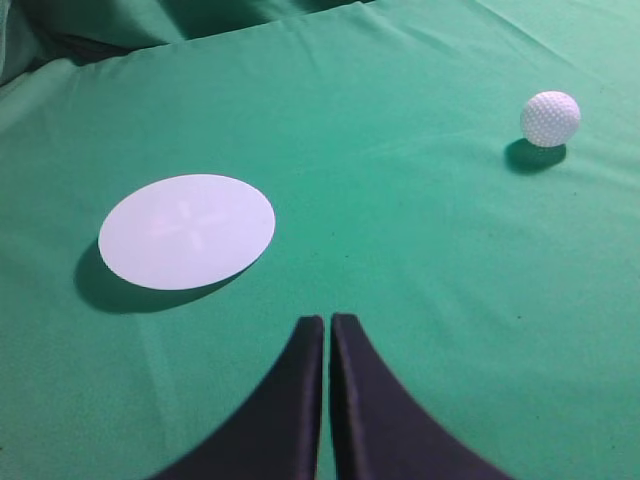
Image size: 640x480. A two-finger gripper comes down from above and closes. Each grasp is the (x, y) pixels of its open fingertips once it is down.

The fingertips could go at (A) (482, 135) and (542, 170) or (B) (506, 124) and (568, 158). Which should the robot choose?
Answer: B

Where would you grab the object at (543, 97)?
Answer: [[506, 141], [589, 132]]

